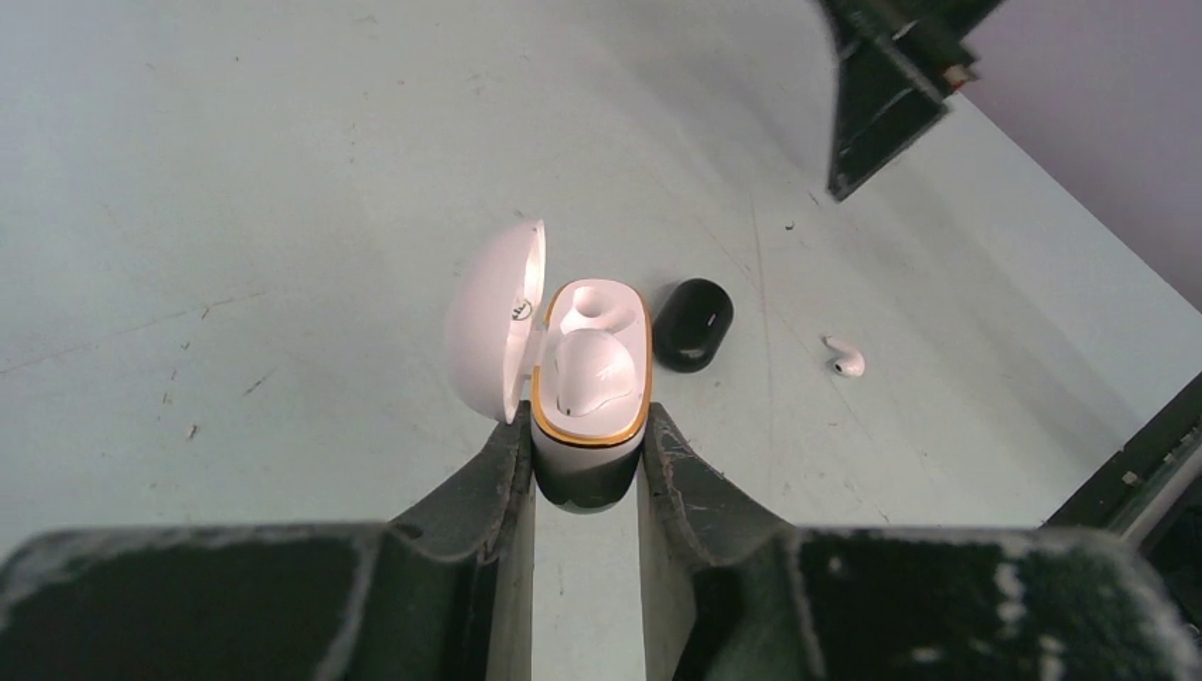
Express the location of the lid relative to the camera as a 3D vector in cm, with the axes being x right, y down, z forward.
Answer: -2.0, -0.6, 10.8
